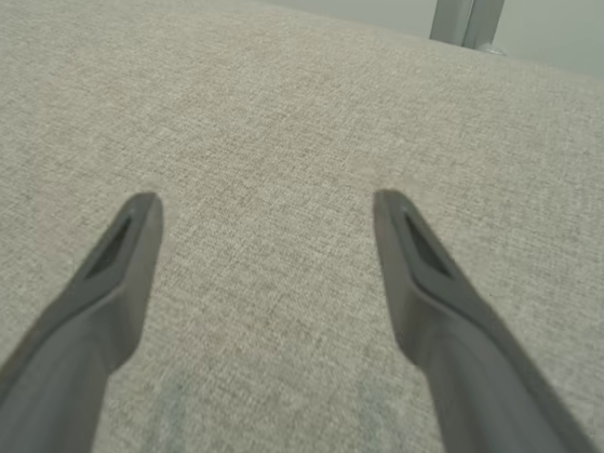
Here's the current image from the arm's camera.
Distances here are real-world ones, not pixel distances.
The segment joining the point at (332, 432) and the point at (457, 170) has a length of 11.7cm.
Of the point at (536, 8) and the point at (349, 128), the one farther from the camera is the point at (536, 8).
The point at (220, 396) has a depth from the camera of 13.6cm.
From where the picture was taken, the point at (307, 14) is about 34.8cm away.
